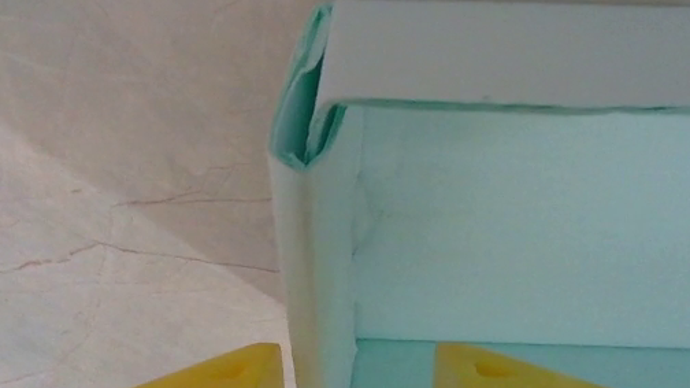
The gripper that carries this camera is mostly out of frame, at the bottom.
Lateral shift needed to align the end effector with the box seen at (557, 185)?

4.3 centimeters right

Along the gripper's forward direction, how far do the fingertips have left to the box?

3.4 centimeters

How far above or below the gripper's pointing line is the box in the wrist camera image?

1.8 centimeters up

